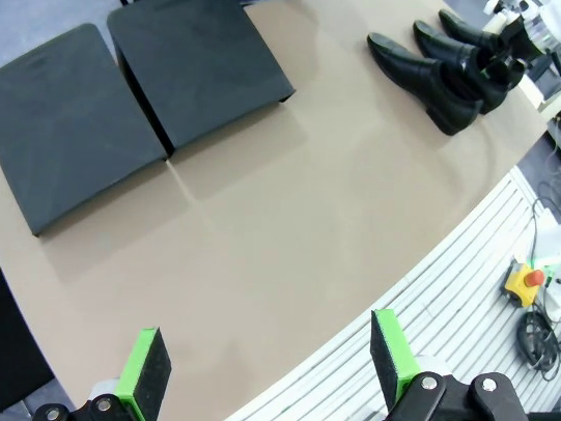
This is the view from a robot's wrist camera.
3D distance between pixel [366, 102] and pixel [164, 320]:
51.8 centimeters
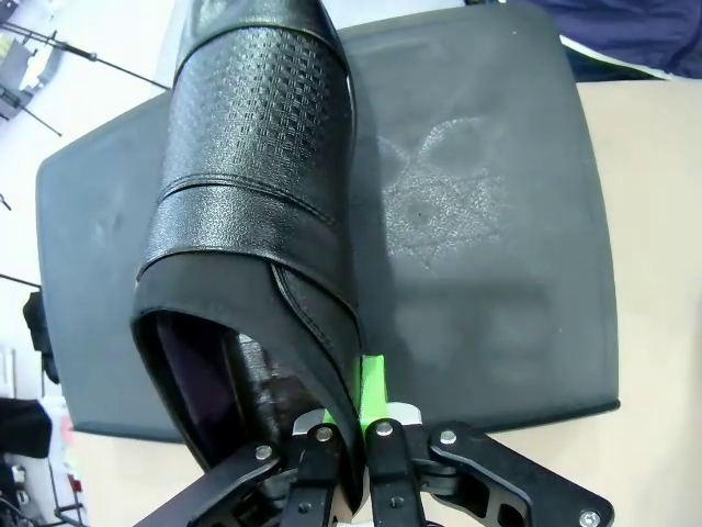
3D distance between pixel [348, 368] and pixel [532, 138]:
16.3 centimeters
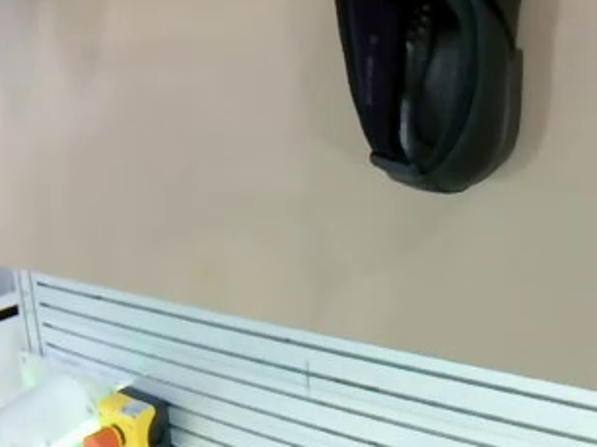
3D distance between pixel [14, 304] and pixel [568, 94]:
112.7 centimeters
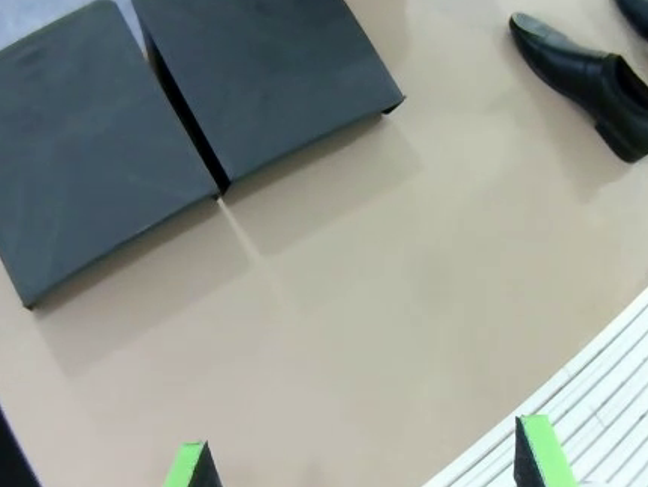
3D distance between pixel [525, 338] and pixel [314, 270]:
23.8 centimeters
